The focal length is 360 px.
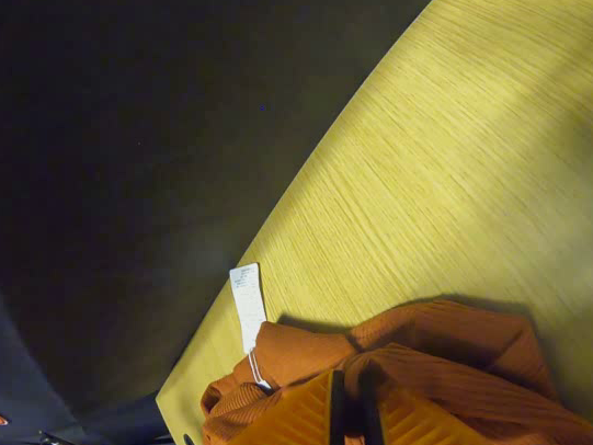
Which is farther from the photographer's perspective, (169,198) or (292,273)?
(292,273)

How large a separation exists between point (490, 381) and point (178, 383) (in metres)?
0.513

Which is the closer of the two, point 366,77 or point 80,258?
point 80,258

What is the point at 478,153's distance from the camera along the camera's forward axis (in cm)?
16.2

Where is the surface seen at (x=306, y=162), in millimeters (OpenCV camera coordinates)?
(7, -53, 273)

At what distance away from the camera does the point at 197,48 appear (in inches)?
5.31

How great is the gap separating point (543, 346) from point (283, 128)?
0.205 m

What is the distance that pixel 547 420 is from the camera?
9.1 centimetres

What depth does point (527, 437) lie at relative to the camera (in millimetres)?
89

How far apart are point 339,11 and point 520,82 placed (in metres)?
0.106

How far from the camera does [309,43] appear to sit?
16.8 centimetres

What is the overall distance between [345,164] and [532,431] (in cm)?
21.1

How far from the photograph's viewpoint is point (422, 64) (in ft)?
0.633

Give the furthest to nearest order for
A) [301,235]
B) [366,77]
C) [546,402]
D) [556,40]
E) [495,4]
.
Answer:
[301,235]
[366,77]
[495,4]
[556,40]
[546,402]

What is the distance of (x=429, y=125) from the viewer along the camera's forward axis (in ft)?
0.617

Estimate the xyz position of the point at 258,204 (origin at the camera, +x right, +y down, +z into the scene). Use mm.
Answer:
(-31, -16, 277)

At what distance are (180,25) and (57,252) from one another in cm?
15.3

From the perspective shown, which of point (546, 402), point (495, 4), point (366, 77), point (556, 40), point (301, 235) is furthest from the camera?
point (301, 235)

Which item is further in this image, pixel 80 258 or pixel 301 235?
pixel 301 235

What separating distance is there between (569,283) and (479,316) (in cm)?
4.5

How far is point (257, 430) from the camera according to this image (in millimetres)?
94

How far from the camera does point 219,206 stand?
244 mm

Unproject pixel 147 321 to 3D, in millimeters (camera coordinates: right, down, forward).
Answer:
(-146, 107, 307)
